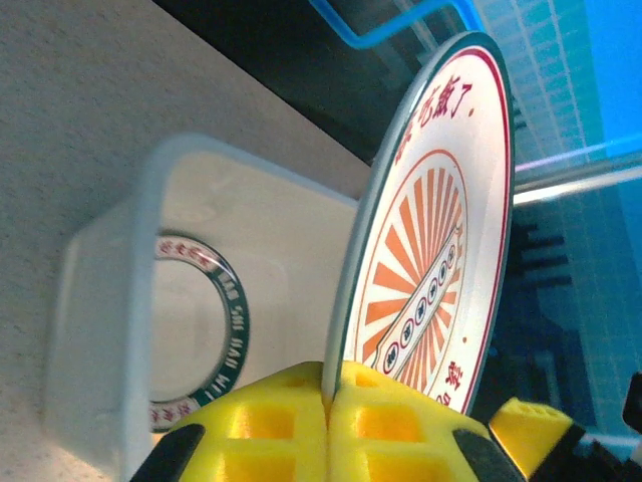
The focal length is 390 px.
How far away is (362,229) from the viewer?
0.079 metres

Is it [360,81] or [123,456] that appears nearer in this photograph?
[123,456]

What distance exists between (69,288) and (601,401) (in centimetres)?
87.1

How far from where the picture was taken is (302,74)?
57.0 centimetres

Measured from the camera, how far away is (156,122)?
0.425 metres

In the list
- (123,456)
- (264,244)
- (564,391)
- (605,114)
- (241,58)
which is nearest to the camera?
(123,456)

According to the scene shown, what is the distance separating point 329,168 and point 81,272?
1.566 feet

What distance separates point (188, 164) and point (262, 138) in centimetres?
33.5

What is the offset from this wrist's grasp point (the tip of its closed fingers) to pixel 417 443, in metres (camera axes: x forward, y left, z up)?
(-0.035, -0.013, 0.004)

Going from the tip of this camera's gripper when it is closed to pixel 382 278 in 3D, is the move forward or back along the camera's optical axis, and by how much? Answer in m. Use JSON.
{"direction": "forward", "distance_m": 0.028}

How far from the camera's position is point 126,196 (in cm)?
38.3

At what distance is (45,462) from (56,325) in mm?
102

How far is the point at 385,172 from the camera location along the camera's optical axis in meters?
0.082

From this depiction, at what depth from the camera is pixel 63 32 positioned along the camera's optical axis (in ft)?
1.188

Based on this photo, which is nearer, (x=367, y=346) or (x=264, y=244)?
(x=367, y=346)

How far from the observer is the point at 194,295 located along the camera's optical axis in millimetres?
396

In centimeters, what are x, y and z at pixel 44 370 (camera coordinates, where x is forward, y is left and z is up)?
(30.3, 21.7, -10.1)

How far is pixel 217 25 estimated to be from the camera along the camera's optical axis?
0.489 metres

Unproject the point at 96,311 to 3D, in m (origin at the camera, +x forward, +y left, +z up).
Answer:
(0.236, 0.137, -0.043)

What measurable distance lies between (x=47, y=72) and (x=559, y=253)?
2.922 feet

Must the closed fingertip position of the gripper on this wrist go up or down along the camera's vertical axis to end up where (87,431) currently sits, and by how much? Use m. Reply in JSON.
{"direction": "down", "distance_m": 0.078}

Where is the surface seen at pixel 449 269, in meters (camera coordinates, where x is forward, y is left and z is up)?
(0.174, -0.058, -0.013)

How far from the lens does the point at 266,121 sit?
0.575 metres

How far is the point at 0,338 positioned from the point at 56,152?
159 millimetres

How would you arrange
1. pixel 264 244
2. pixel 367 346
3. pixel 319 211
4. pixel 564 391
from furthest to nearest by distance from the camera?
pixel 564 391, pixel 264 244, pixel 319 211, pixel 367 346

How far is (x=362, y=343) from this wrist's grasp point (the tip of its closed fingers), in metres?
0.026

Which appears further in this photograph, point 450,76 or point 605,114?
point 605,114
